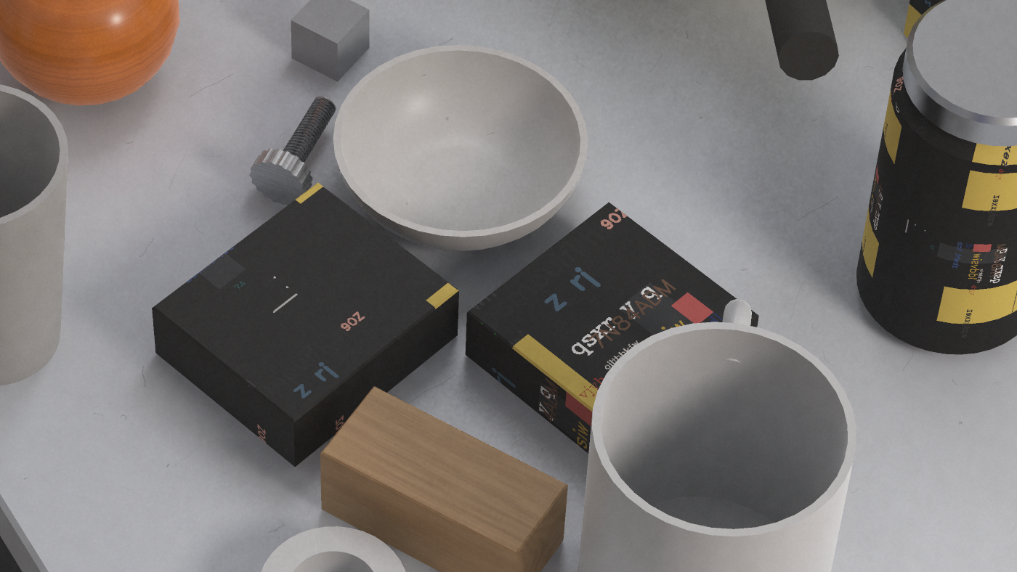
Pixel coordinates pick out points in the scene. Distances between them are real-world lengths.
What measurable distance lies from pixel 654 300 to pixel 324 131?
0.555 ft

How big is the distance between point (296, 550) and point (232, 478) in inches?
2.16

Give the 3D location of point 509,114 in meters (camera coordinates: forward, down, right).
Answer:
(1.306, -0.069, 0.000)

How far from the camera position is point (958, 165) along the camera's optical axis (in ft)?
3.813

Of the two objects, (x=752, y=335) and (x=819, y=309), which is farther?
(x=819, y=309)

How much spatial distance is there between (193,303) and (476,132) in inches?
6.09

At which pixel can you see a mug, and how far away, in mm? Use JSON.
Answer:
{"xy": [717, 454], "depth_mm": 1180}

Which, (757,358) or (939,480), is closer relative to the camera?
(757,358)

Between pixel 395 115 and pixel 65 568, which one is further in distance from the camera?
pixel 395 115

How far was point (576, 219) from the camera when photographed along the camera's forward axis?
4.226 feet

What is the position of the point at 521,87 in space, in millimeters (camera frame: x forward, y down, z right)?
(1302, -80, 5)

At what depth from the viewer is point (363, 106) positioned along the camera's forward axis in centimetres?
129.0

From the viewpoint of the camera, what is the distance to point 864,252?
1.246 meters

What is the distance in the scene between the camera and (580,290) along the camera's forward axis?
1230mm

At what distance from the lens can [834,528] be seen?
110.5cm

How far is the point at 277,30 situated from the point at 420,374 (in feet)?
0.618

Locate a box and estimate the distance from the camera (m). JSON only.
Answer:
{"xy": [585, 315], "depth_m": 1.222}

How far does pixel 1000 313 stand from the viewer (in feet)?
4.033

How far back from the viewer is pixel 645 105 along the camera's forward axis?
1327 mm
